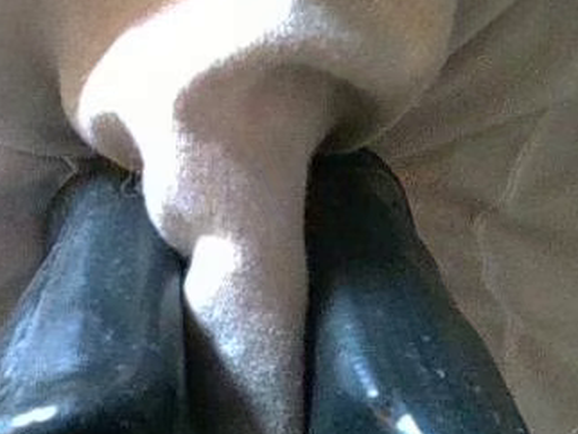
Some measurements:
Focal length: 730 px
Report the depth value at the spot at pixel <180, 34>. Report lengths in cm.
5.6 centimetres.
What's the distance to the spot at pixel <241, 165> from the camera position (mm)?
Close to 56 millimetres.
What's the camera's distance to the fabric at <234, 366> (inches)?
Maybe 2.2 inches.
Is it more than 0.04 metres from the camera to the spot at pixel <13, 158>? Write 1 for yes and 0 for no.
1
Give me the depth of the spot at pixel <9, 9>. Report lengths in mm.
Maybe 60 millimetres.
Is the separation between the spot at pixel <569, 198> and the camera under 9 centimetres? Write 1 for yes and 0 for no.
0
